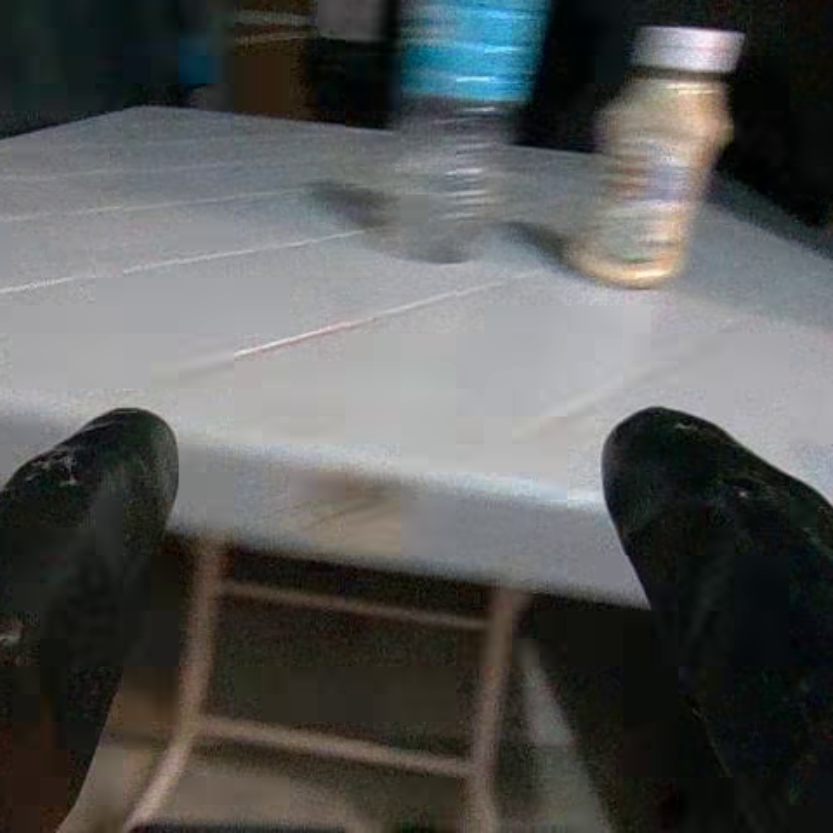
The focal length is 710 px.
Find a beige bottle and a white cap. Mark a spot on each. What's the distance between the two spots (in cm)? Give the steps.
Beige bottle: at (667, 129), depth ≈ 35.1 cm
White cap: at (667, 47), depth ≈ 34.8 cm
Difference across the image ≈ 3.9 cm
Depth difference = 35.1 − 34.8 = 0.3 cm
Total distance = √(difference across the image² + depth difference²) = √(3.9² + 0.3²) = 3.9 cm
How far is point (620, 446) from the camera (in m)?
0.099
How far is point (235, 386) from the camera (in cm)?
25.2
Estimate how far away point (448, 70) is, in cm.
35.1
